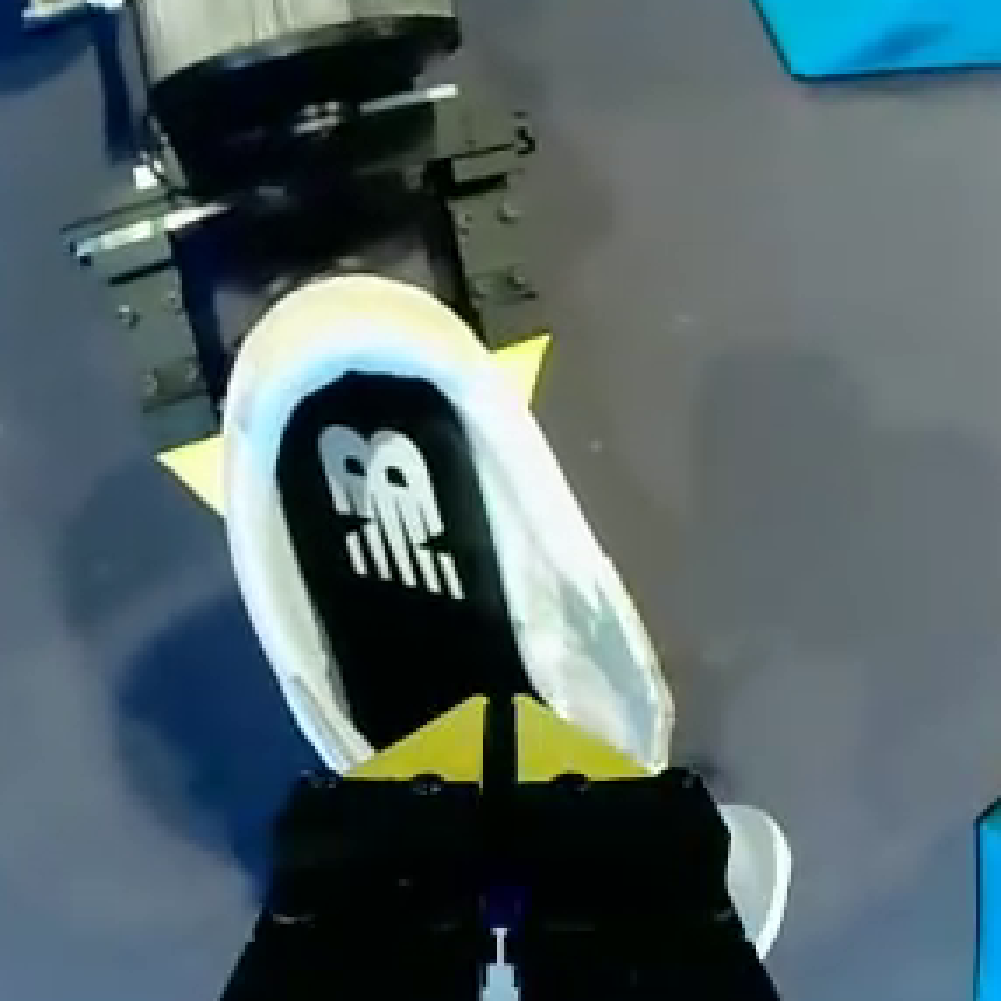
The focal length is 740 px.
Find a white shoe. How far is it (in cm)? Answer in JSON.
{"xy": [421, 558], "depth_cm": 21.6}
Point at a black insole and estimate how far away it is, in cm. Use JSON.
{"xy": [372, 463], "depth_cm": 21.2}
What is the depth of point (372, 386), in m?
0.209
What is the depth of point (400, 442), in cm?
21.2
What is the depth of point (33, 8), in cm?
14.6
